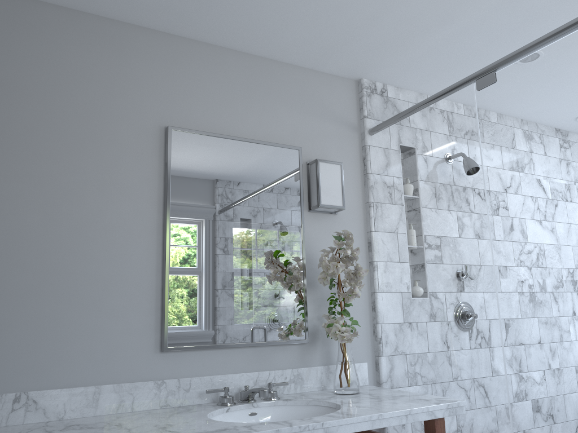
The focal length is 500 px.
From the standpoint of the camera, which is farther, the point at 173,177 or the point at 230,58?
the point at 230,58

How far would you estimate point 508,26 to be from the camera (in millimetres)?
2387

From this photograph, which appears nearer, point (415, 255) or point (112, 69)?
point (112, 69)

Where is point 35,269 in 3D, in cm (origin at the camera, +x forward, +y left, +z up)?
(189, 96, -20)

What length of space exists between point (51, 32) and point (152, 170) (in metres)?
0.70

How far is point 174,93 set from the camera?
2.31 m

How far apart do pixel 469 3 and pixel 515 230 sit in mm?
3762

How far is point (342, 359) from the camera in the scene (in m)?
2.27

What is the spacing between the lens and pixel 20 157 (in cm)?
194

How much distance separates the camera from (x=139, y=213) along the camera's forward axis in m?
2.12

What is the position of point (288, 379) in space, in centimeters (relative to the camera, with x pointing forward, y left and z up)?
(230, 0, -75)

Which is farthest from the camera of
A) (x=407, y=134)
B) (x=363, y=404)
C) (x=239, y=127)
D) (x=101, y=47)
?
(x=407, y=134)

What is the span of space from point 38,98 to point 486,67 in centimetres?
185

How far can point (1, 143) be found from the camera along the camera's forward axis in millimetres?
1918

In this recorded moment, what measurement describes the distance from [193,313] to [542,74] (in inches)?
209

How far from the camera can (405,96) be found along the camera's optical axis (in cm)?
300

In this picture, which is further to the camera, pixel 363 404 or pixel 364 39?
pixel 364 39

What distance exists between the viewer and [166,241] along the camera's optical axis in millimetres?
2129

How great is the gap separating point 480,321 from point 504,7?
11.2 ft

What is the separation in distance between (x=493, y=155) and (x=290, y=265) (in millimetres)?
4446

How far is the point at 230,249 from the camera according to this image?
7.45 feet

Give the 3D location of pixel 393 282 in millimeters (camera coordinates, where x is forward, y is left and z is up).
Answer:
(5563, -1157, -737)

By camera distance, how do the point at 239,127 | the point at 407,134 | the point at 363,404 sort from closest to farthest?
the point at 363,404 → the point at 239,127 → the point at 407,134
